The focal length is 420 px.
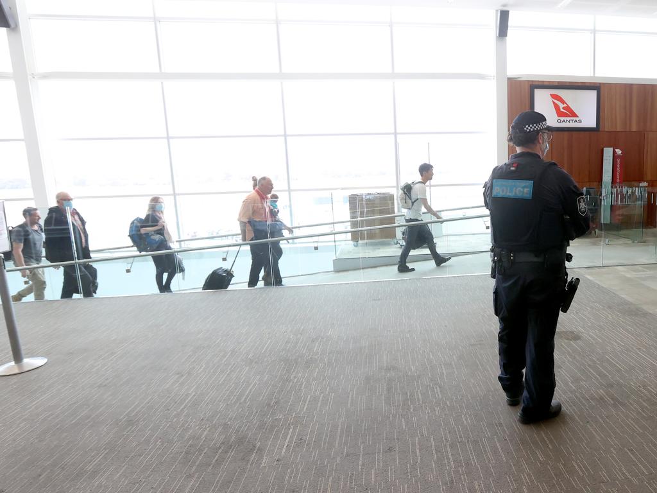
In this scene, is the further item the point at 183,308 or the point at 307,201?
the point at 307,201

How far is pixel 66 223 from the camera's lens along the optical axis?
5223mm

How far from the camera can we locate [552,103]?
920 cm

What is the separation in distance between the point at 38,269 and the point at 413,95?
318 inches

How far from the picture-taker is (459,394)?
2.34 metres

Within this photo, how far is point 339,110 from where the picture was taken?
9586 mm

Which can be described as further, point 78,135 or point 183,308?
point 78,135

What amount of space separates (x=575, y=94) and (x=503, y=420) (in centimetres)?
948

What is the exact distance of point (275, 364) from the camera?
291 centimetres

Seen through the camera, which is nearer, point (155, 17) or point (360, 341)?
point (360, 341)

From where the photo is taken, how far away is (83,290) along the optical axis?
528 centimetres

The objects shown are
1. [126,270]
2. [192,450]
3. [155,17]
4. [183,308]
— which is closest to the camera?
[192,450]

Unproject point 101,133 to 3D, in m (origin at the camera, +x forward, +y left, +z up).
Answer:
(9.21, 5.03, 2.50)

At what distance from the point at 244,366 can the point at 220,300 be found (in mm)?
1864

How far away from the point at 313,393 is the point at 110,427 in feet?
3.64

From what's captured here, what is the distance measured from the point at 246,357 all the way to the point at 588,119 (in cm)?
969

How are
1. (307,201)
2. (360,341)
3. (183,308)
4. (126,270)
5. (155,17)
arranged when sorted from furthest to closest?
1. (155,17)
2. (307,201)
3. (126,270)
4. (183,308)
5. (360,341)

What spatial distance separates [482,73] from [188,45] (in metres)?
6.50

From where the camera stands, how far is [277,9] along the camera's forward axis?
9.00 m

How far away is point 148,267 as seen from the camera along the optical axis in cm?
532

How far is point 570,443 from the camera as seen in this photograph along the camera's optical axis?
1.87m

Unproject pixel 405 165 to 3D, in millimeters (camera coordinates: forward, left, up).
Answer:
(9992, -1843, 1936)

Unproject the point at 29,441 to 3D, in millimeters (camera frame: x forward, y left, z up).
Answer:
(2156, 1549, -1010)
